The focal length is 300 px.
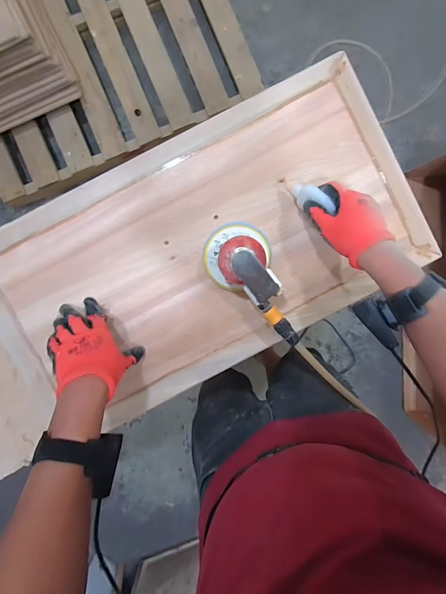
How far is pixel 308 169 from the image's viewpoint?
50.5 centimetres

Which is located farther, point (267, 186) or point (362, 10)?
point (362, 10)

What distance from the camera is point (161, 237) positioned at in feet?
1.693

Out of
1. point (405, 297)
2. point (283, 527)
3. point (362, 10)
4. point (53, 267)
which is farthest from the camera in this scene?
point (362, 10)

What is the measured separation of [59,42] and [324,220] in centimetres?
128.6

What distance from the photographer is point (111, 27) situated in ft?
3.541

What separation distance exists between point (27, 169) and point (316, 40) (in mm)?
1313

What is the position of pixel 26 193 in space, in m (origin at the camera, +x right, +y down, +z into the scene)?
(-0.756, -0.409, 1.152)

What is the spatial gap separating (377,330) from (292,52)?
4.362 ft

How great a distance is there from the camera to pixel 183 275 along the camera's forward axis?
0.530 m

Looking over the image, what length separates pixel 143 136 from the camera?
3.765 ft

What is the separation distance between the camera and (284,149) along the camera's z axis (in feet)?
1.629

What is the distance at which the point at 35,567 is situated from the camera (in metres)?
0.294

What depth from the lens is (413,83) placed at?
1237mm

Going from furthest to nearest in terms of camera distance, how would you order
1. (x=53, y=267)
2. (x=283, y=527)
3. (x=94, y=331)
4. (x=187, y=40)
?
(x=187, y=40), (x=53, y=267), (x=94, y=331), (x=283, y=527)

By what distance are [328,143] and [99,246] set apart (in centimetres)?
43.6

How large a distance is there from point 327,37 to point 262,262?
52.51 inches

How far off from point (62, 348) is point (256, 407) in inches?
13.94

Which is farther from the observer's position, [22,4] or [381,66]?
[381,66]

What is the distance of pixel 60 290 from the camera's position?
541mm

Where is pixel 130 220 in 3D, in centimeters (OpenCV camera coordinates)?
(-15.7, -13.5, 51.3)

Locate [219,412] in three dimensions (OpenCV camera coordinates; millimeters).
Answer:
(-5, 230, 658)

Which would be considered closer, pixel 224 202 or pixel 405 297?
pixel 405 297
